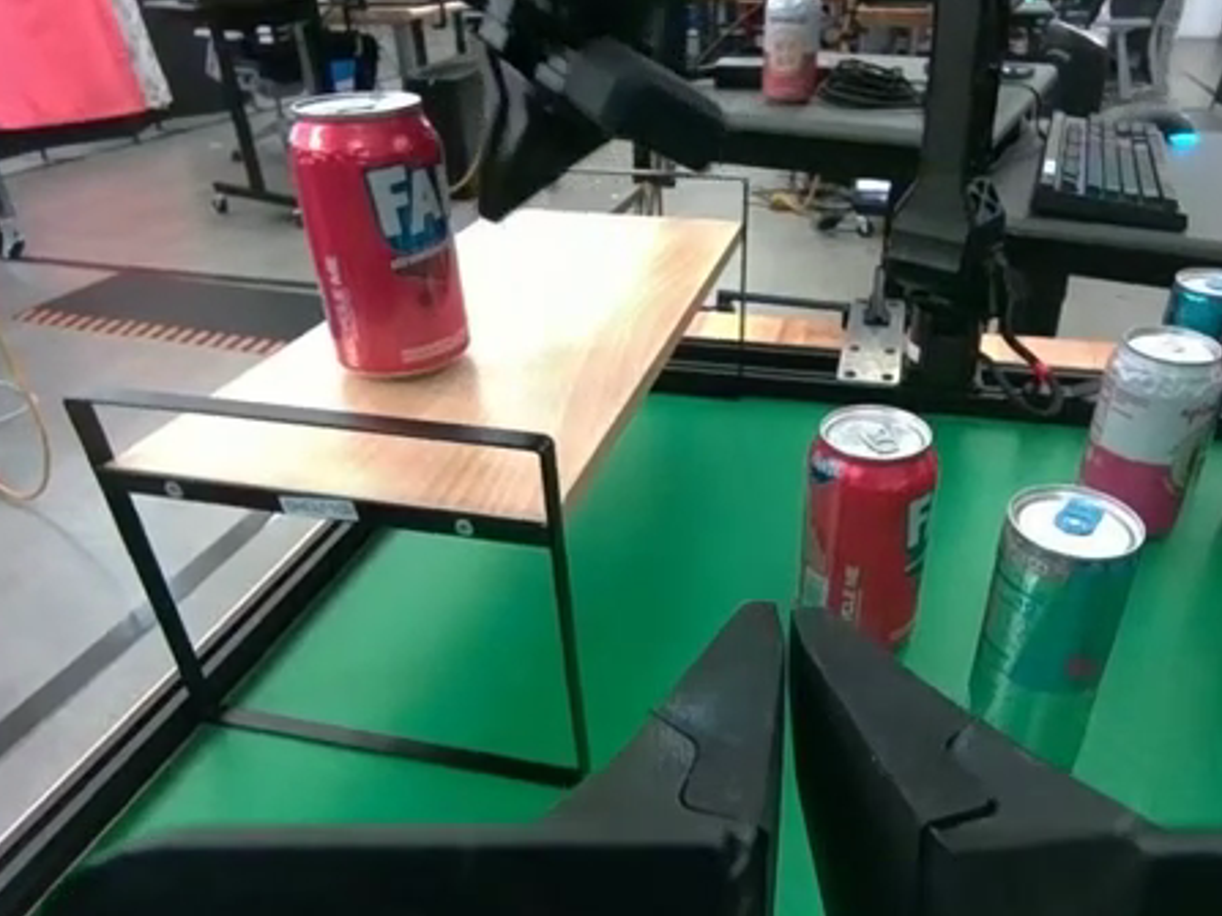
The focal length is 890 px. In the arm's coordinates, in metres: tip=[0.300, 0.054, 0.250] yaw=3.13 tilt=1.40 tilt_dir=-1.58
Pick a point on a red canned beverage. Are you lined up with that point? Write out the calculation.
Red canned beverage: at (375, 236)
Going straight down, the gripper lands: below the image
Error right in the image ≈ -0.154 m
Error up in the image ≈ 0.299 m
Image right, in the arm's axes = (cos(yaw), sin(yaw)) = (cos(3.13), sin(3.13)) = (-1.000, 0.012)
Image up, in the arm's axes = (-sin(yaw), cos(yaw)) = (-0.012, -1.000)
Move = error right · image right + error up · image up = -0.154 · (-1.000, 0.012) + 0.299 · (-0.012, -1.000) = (0.150, -0.301) m
New position = tip + move = (0.300, 0.054) + (0.150, -0.301) = (0.450, -0.247) m
Distance to move = √(0.150² + (-0.301)²) = 0.336 m
Lined up (within 0.02 m)? 0.336 ≥ 0.02, so no
